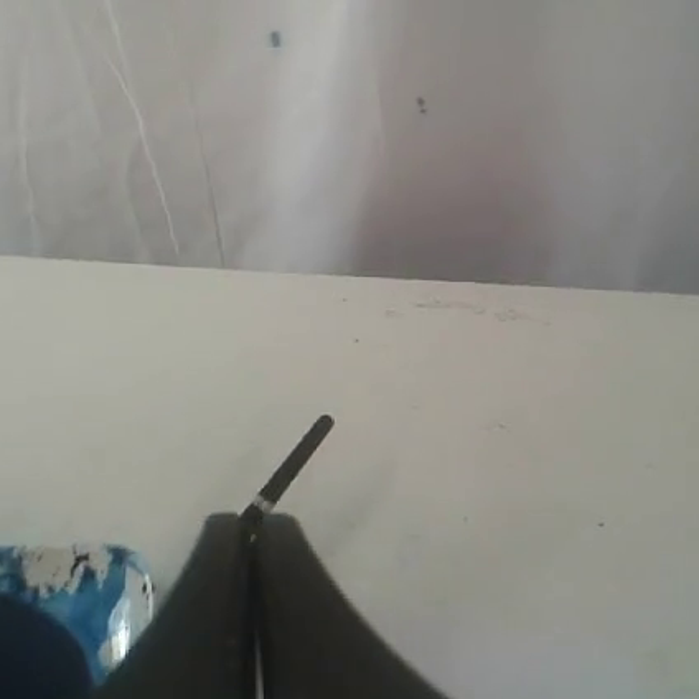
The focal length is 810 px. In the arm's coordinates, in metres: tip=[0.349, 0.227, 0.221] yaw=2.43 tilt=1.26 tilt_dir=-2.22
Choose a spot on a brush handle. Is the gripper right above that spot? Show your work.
Brush handle: at (302, 457)
Spot straight below the gripper: below the picture
Offset right in the picture ≈ 0.002 m
Offset up in the picture ≈ 0.198 m
Picture right, in the arm's axes = (cos(yaw), sin(yaw)) = (cos(2.43), sin(2.43)) = (-0.757, 0.653)
Picture up, in the arm's axes = (-sin(yaw), cos(yaw)) = (-0.653, -0.757)
Move = offset right * picture right + offset up * picture up = 0.002 * (-0.757, 0.653) + 0.198 * (-0.653, -0.757) = (-0.131, -0.149) m
Goal = tip + move = (0.349, 0.227) + (-0.131, -0.149) = (0.218, 0.078) m
Distance to move = sqrt((-0.131)^2 + (-0.149)^2) = 0.198 m
Lined up (within 0.02 m)? 0.198 >= 0.02, so no
